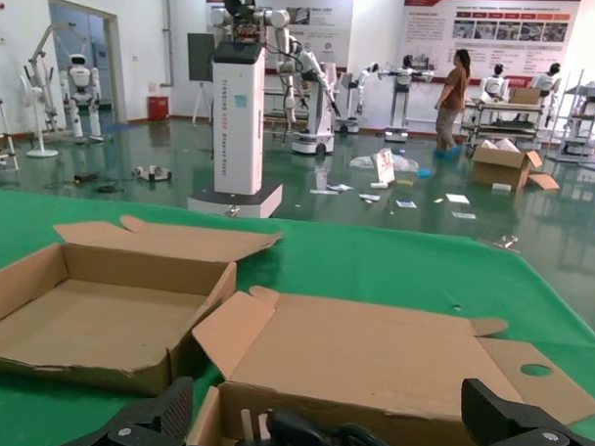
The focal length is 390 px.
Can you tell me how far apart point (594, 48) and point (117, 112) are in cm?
747.5

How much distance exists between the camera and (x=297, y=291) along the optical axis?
52.7cm

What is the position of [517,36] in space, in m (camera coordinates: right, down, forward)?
(3.475, -2.950, 6.035)

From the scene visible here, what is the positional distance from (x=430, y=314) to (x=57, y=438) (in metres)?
0.398

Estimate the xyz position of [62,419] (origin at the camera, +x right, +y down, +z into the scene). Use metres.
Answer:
(-0.190, 0.159, 0.304)

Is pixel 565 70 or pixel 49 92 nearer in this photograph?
pixel 49 92

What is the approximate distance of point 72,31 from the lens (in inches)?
204.76

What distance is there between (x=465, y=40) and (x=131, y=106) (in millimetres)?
5558

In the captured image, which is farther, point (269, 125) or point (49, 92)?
point (269, 125)

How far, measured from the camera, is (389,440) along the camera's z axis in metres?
0.291

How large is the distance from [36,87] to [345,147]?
4.372 m

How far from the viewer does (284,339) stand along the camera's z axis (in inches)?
14.94

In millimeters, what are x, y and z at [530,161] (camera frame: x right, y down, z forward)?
(2739, -718, 4469)

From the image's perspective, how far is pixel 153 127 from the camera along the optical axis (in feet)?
23.137

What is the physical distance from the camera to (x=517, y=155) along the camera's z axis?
4.308m

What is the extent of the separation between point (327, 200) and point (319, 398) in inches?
132.89

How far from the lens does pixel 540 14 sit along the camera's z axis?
232.00 inches

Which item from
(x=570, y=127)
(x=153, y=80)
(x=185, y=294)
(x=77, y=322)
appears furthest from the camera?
(x=153, y=80)

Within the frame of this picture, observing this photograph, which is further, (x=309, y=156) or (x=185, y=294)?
(x=309, y=156)

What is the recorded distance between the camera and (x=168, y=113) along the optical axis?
704.9 cm

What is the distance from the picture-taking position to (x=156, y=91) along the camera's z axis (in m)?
6.679

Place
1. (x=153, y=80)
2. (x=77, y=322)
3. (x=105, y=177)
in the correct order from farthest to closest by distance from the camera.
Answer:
(x=153, y=80), (x=105, y=177), (x=77, y=322)

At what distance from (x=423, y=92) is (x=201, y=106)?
391.2 centimetres
